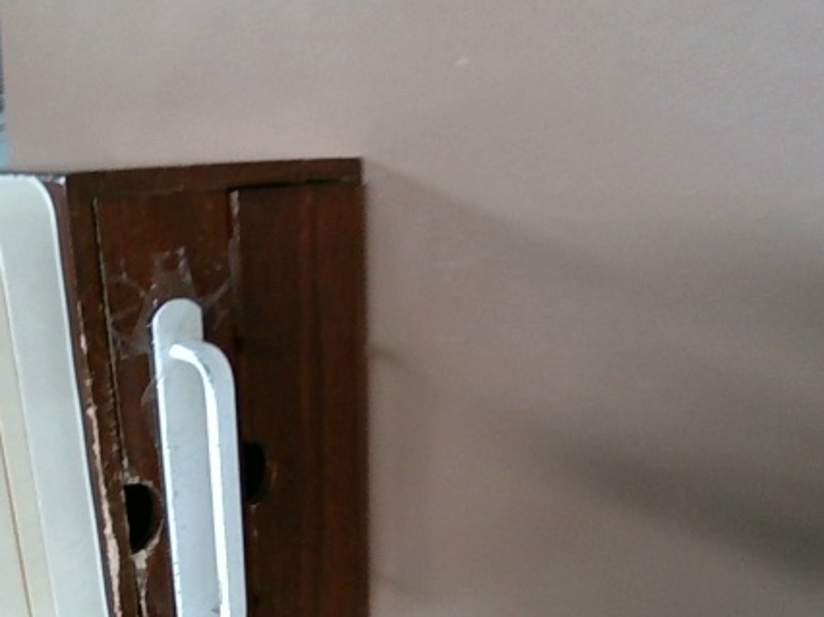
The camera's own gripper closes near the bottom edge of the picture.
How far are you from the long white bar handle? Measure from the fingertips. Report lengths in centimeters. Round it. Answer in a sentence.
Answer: The Euclidean distance from the gripper fingertips to the long white bar handle is 24 cm.
